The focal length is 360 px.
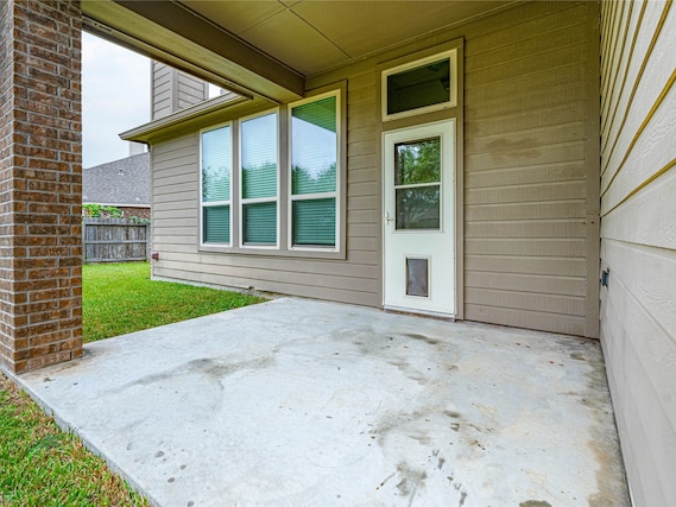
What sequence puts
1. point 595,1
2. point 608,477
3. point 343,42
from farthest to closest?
point 343,42
point 595,1
point 608,477

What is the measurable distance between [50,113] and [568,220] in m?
3.63

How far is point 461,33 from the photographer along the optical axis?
3.29m

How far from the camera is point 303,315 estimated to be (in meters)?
3.62

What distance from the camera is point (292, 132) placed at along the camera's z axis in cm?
449

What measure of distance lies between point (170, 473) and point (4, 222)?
185 centimetres

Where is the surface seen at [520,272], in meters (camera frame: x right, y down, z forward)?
(1.53, 0.16, 3.08)

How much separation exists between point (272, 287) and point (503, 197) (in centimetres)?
298

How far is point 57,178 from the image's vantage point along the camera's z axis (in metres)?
2.15

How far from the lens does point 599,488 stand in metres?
1.20

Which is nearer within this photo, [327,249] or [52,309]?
[52,309]

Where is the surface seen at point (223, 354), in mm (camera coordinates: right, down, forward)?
(-776, 685, 2429)

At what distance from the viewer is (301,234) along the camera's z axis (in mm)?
4511

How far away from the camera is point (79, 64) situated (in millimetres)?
2239

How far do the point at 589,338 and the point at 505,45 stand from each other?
2465mm

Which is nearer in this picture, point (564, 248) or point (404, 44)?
point (564, 248)

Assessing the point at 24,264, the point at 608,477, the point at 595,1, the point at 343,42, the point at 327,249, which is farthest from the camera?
the point at 327,249

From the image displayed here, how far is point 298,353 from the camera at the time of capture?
2.48m

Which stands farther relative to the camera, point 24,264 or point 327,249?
point 327,249

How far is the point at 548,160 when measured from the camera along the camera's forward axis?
2.93m

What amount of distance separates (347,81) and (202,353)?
10.5 feet

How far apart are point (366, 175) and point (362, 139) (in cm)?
39

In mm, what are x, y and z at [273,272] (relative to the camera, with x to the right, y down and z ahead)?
(-859, 253, 4787)
